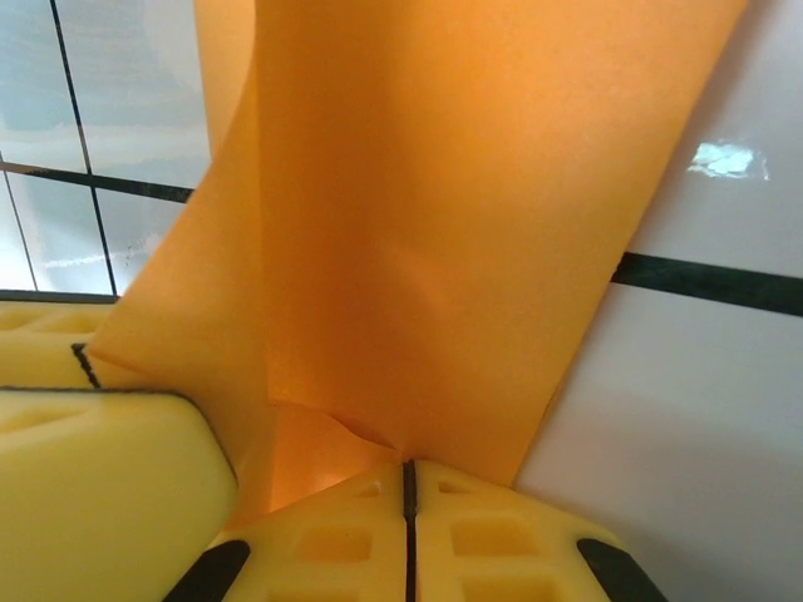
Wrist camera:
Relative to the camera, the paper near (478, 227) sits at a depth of 7 cm.
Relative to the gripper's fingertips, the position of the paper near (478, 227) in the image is higher.
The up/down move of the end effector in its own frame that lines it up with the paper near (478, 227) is 5 cm up.
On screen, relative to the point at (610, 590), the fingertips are higher.
